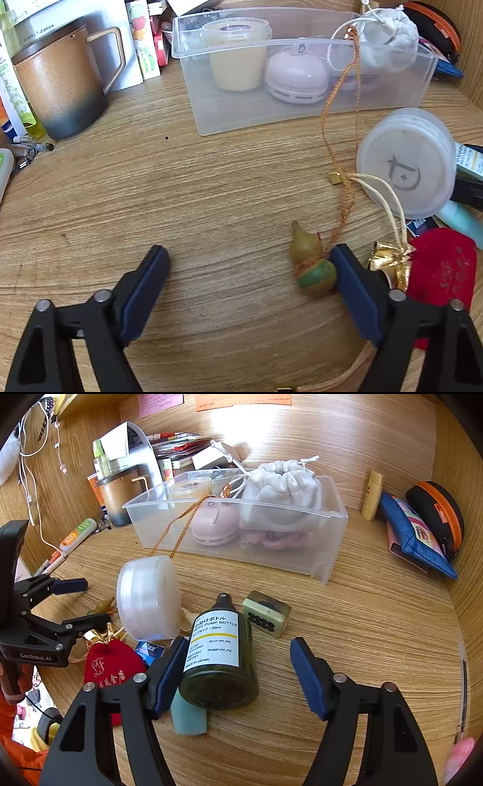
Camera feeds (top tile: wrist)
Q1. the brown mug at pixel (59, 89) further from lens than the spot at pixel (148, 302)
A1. Yep

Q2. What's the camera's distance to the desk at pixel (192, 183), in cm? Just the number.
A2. 15.3

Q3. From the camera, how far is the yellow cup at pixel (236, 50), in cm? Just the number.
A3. 12.5

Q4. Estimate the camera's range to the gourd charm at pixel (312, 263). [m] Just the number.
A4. 0.100

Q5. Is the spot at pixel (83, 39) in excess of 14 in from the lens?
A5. Nope

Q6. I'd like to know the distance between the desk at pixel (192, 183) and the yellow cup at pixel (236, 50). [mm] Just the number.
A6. 91

